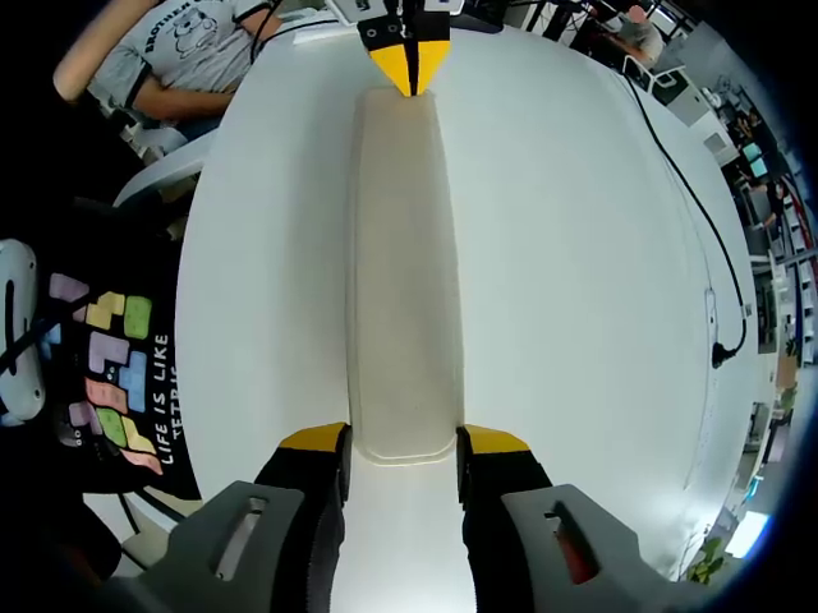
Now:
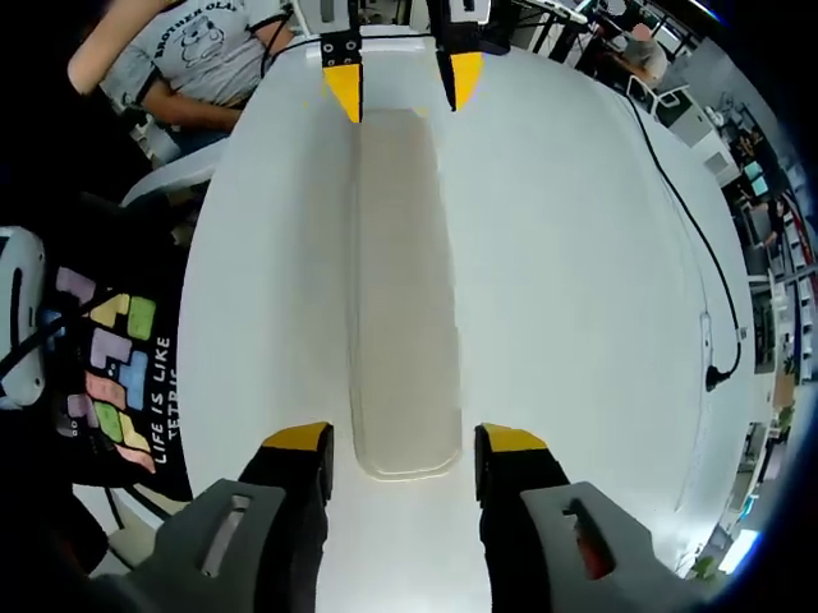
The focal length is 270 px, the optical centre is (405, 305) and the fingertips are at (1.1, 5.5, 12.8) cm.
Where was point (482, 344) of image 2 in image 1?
[483, 329]
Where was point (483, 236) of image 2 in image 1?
[486, 217]
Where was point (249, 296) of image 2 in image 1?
[247, 288]
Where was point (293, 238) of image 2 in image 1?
[290, 225]
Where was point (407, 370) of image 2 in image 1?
[410, 359]
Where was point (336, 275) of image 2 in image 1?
[336, 263]
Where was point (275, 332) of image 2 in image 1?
[274, 325]
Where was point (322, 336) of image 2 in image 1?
[322, 328]
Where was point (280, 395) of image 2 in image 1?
[282, 391]
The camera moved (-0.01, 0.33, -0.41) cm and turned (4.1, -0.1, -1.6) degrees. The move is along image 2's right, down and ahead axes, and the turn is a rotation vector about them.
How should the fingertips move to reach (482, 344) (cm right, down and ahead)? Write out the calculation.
Match in image 1: (483, 329)
Lens distortion: small
Without the rotation = (483, 329) rotated by (-4.1, 0.1, 1.6) degrees = (483, 351)
Disparity in y = 351 − 344 = 7 px, too small to triangulate
Depth ≈ 16.5 cm
Right of the camera ≈ 4.9 cm
Down from the camera ≈ 2.4 cm
From the fingertips = (right, down, depth) − fingertips = (4.9, 2.4, 16.5) − (1.1, 5.5, 12.8) = (3.8, -3.1, 3.7) cm
Would the fingertips close on that exact spot? no
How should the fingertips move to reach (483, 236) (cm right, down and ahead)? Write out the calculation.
Match in image 1: (486, 217)
Lens distortion: small
Without the rotation = (486, 217) rotated by (-4.1, 0.1, 1.6) degrees = (487, 240)
Disparity in x = 487 − 483 = 4 px, too small to triangulate
Depth ≈ 17.9 cm
Right of the camera ≈ 5.5 cm
Down from the camera ≈ -4.8 cm
From the fingertips = (right, down, depth) − fingertips = (5.5, -4.8, 17.9) − (1.1, 5.5, 12.8) = (4.4, -10.3, 5.1) cm
Would the fingertips close on that exact spot? no
